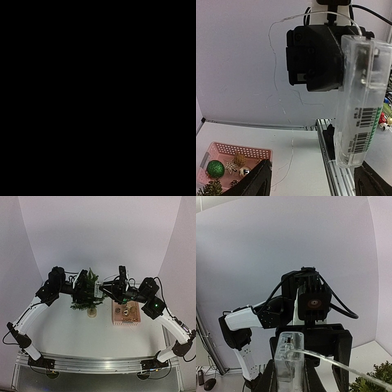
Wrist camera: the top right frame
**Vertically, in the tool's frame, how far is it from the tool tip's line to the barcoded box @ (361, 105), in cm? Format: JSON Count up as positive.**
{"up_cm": 5.8}

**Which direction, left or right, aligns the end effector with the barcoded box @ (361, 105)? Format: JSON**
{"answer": "right"}

